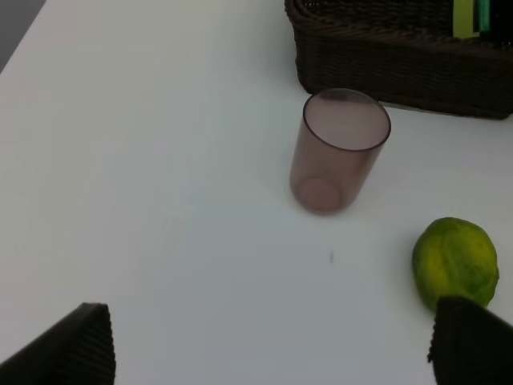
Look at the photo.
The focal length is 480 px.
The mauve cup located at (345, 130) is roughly 6 centimetres across.
